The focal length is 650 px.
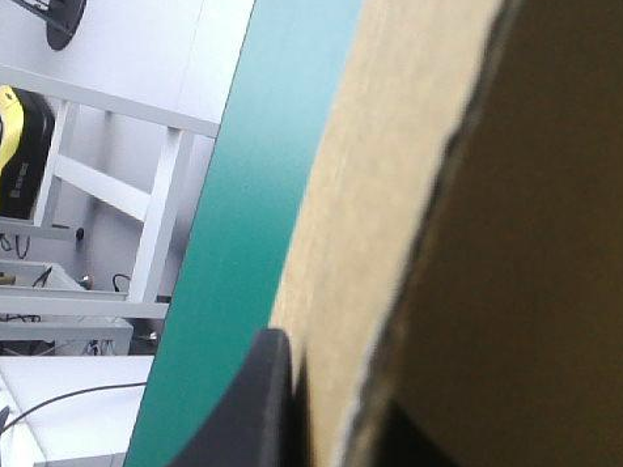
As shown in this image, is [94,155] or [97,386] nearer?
[97,386]

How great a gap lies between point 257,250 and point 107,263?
5.687 ft

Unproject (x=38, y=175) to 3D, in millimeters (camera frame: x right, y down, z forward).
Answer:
(-1009, -214, 2378)

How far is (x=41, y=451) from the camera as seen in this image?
1.049 m

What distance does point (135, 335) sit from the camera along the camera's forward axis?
1752 millimetres

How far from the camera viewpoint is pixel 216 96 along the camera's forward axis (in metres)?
1.628

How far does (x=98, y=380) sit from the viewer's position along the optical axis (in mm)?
1352

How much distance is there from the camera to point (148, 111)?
143.0cm

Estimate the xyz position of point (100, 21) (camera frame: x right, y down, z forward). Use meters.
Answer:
(-0.737, -0.741, 2.225)

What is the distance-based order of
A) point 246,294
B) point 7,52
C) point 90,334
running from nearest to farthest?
point 246,294
point 90,334
point 7,52

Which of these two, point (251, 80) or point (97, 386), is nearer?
point (251, 80)

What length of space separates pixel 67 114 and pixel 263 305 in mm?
2007

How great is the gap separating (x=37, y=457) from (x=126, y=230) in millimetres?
1008

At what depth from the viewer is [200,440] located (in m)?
0.082

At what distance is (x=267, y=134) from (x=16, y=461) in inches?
36.25

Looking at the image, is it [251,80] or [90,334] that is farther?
[90,334]

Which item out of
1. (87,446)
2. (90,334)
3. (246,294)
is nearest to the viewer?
(246,294)

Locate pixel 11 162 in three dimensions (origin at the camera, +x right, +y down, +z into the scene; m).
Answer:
(-1.083, -0.256, 2.317)

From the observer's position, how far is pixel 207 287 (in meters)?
0.435

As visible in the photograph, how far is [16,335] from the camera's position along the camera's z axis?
1686 mm

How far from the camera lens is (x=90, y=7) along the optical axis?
2299 millimetres

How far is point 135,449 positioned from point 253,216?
0.191 metres

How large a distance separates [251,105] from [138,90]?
1.623 meters
